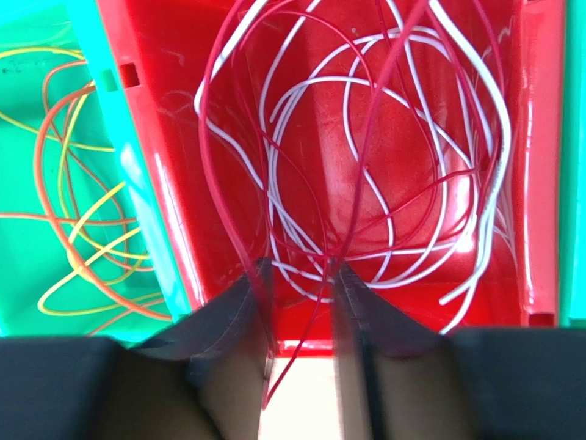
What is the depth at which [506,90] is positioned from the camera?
102 millimetres

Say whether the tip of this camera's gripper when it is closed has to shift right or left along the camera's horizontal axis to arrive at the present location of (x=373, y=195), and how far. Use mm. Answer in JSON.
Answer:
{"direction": "right", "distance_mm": 36}

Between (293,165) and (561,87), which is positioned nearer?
(561,87)

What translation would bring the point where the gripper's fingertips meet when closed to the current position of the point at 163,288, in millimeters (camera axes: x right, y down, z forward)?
(-52, 9, 1)

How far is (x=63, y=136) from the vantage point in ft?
0.711

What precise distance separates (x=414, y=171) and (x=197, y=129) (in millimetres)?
99

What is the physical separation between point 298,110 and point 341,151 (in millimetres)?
28

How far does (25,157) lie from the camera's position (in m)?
0.206

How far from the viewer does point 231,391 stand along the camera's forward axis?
0.068m

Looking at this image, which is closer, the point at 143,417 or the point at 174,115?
the point at 143,417

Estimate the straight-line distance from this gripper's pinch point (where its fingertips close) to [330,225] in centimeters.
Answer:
5.7

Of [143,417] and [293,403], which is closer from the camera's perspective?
[143,417]

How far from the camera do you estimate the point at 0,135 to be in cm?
19.6

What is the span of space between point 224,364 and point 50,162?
0.205 meters

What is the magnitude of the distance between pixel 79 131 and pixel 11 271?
0.268ft

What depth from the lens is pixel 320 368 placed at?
24.3 centimetres

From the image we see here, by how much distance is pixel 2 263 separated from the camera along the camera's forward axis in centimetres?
19.3

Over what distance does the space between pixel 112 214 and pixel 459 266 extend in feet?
0.652

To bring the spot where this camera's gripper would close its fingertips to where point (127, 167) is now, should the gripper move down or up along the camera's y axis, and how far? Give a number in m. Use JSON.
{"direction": "up", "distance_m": 0.034}

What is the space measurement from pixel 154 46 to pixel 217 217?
2.45 inches

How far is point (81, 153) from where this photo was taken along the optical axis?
0.228 metres

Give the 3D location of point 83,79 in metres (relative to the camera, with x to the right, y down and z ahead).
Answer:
(-0.109, -0.073, 0.206)

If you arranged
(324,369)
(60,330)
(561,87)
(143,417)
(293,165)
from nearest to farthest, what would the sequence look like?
(143,417) < (561,87) < (293,165) < (60,330) < (324,369)

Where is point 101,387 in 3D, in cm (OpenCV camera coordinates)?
(-1.6, 1.4, 3.3)

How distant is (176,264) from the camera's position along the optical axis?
0.145 m

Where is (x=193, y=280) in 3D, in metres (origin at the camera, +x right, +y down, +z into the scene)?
(-0.036, 0.022, 0.145)

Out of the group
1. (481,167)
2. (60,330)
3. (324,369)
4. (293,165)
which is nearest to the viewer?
(481,167)
